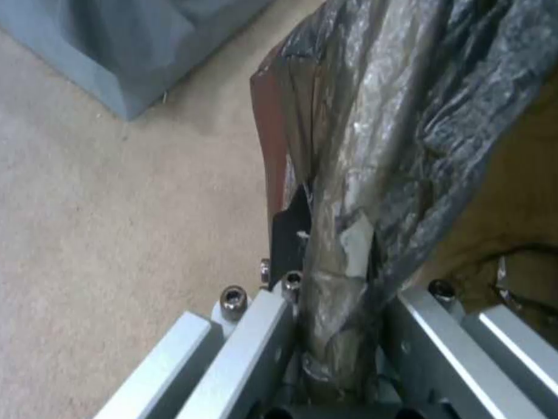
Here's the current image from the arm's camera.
Prompt: From this vantage point, how far off is the point at (213, 114) (m)? Return JSON.
Response: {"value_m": 0.597}

Prompt: Report the depth value at the point at (36, 365). Report lengths in m. Return JSON.
Response: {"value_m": 0.355}

Prompt: Can you tell how far the point at (483, 12) is from the camera (m)? Return JSON.
Response: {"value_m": 0.079}

Prompt: distance from camera to the point at (478, 119) (m)? Return JSON.
Response: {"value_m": 0.078}

Prompt: what depth is the point at (252, 154) at
Report lengths in m. Return JSON.
Response: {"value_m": 0.559}

Prompt: Given the point at (447, 127) and the point at (157, 132), return the one closer to the camera. Return JSON.
Response: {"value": "point at (447, 127)"}

